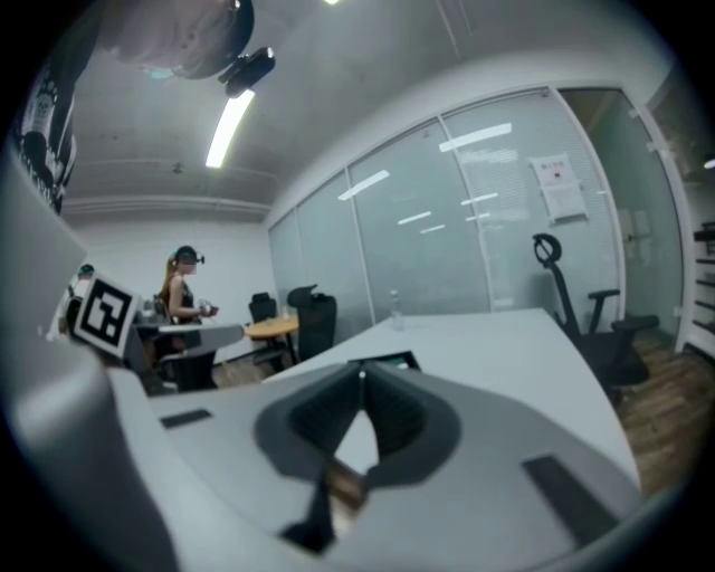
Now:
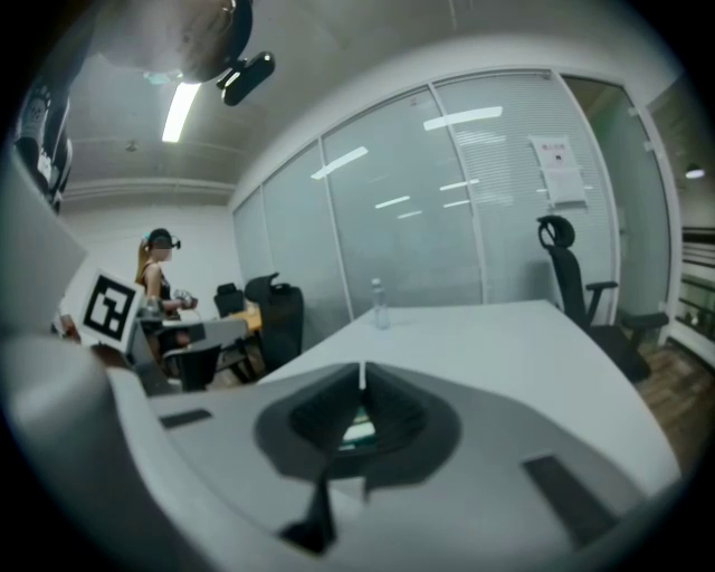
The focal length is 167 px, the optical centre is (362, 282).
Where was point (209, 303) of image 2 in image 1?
[244, 310]
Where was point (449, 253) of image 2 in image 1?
[460, 266]
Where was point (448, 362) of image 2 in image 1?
[445, 349]
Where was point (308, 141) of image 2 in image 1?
[337, 170]
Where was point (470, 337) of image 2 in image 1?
[467, 334]
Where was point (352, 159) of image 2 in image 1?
[375, 181]
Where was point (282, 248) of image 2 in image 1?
[314, 262]
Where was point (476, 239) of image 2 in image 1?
[483, 254]
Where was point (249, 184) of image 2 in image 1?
[284, 206]
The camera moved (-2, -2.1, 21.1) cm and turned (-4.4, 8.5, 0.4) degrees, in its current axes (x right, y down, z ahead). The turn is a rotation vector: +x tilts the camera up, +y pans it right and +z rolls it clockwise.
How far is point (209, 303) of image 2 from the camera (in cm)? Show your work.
In image 1: (244, 310)
Lens distortion: too large to triangulate
Estimated depth ≈ 218.1 cm
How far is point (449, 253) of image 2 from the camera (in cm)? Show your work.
In image 1: (460, 266)
Lens distortion: too large to triangulate
Estimated depth ≈ 102.6 cm
